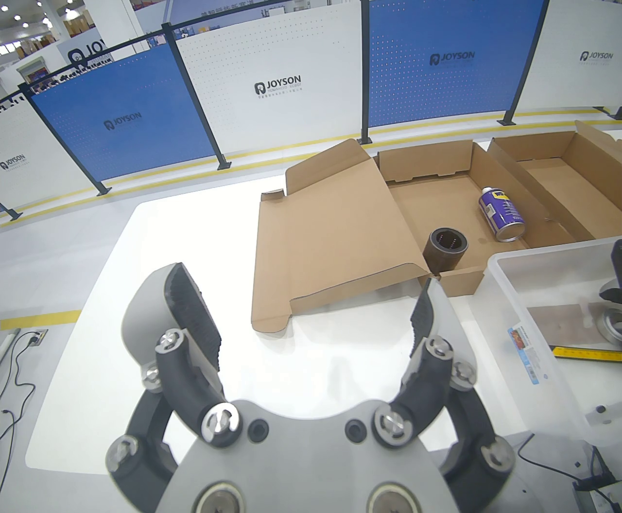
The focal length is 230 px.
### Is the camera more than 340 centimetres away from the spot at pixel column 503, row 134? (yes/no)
no

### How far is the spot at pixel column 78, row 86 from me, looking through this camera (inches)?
71.3 inches

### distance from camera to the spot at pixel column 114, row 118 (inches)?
80.5 inches

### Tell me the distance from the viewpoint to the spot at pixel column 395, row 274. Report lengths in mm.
299 millimetres

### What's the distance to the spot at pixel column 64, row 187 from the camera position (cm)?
260.8 centimetres

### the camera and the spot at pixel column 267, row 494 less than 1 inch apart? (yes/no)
no

